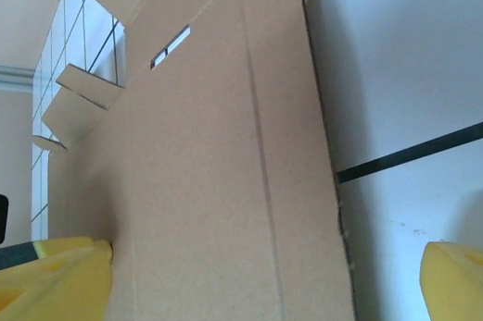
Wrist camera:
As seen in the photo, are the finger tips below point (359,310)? No.
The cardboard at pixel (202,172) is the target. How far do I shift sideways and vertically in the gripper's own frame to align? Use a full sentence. Move the gripper 3.2 centimeters to the left and 4.0 centimeters down.
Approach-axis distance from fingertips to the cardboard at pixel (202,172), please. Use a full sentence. Along the gripper's pointing direction, the cardboard at pixel (202,172) lies ahead of the fingertips by 10.3 centimeters.
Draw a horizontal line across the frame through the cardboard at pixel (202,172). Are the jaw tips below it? Yes.
